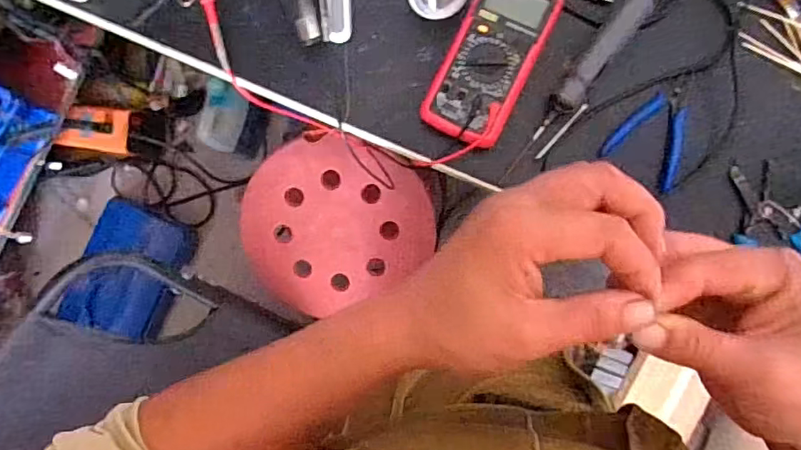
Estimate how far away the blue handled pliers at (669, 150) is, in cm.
61.1
